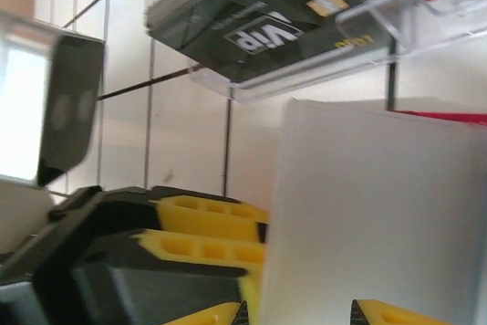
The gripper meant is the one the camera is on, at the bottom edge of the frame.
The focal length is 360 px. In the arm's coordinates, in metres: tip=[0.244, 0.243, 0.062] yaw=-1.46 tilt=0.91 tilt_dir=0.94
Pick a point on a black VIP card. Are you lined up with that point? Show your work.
Black VIP card: pixel (265, 28)
Where the gripper would land if lowered straight down: (399, 290)
Gap right in the picture ≈ -0.031 m
Gap up in the picture ≈ 0.099 m
Picture right, in the arm's axes = (cos(yaw), sin(yaw)) = (cos(-1.46), sin(-1.46)) = (0.111, -0.994)
Picture up, in the arm's axes = (-sin(yaw), cos(yaw)) = (0.994, 0.111)
Move = gap right × picture right + gap up × picture up = -0.031 × (0.111, -0.994) + 0.099 × (0.994, 0.111) = (0.095, 0.042) m
Target = tip + move = (0.244, 0.243) + (0.095, 0.042) = (0.339, 0.285) m
Length of the move = √(0.095² + 0.042²) = 0.104 m
Lined up (within 0.02 m)? 0.104 ≥ 0.02, so no
